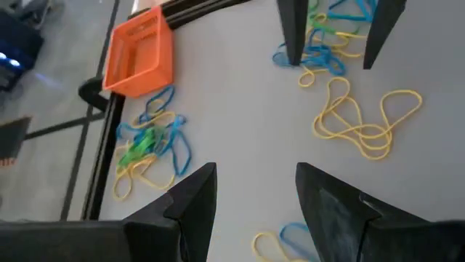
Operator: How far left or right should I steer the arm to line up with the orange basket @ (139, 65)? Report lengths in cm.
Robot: left: 19.7
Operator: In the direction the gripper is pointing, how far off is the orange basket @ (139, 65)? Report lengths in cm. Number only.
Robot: 37.9
